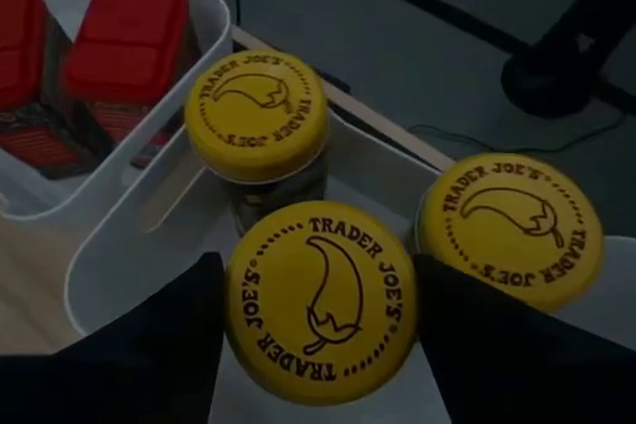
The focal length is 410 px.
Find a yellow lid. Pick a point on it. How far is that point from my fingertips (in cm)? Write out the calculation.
Where the fingertips would meet: at (326, 270), depth ≈ 10.9 cm
Yellow lid: at (256, 104), depth ≈ 13.2 cm
Forward = object depth − fingertip depth = 13.2 − 10.9 = 2.3 cm
Right of the fingertips ≈ -2.0 cm
Down from the fingertips ≈ -4.9 cm
Total distance = √(forward² + right² + down²) = √(2.3² + (-2.0)² + (-4.9)²) = 5.8 cm
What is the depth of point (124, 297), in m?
0.172
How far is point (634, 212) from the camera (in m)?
1.055
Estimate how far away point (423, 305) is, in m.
0.095
